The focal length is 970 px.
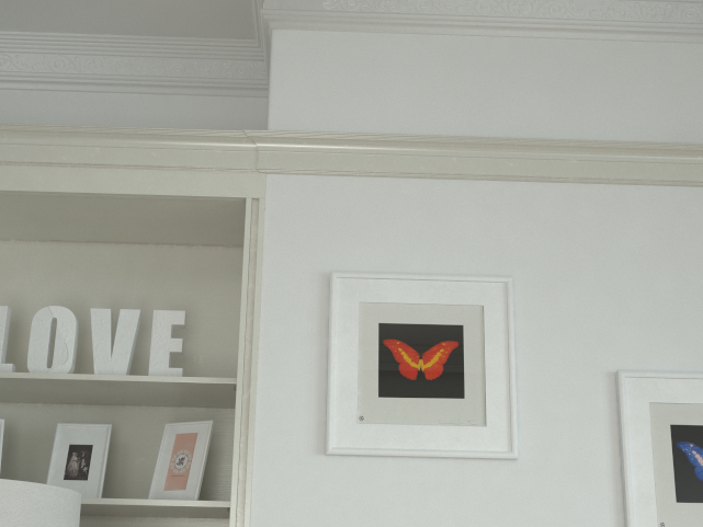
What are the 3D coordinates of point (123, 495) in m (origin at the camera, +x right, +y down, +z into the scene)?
(-0.66, 0.68, 2.79)

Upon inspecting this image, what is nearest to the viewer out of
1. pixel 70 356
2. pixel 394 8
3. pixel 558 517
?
pixel 558 517

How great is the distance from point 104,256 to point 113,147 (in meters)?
0.44

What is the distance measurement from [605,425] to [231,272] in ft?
4.01

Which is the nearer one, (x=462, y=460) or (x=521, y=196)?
(x=462, y=460)

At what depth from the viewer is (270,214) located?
270cm

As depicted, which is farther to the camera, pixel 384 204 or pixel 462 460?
pixel 384 204

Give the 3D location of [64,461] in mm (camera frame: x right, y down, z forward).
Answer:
(-794, 548, 2648)

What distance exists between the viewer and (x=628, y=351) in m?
2.60

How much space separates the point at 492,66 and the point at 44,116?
146cm

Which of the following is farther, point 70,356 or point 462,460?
point 70,356

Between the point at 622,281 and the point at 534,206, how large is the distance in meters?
0.32

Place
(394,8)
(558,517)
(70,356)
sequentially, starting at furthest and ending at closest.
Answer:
(394,8) → (70,356) → (558,517)

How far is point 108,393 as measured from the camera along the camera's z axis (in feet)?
8.95

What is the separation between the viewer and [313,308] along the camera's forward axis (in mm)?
2612

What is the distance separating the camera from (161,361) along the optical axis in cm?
267

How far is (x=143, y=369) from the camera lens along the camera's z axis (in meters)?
2.92

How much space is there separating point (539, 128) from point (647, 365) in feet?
2.43

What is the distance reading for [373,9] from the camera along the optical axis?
2.91 metres

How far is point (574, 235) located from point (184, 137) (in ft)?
3.66

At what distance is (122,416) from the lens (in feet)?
9.41

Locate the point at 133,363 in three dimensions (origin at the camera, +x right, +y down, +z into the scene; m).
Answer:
(-0.66, 0.30, 2.93)

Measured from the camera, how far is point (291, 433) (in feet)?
8.18
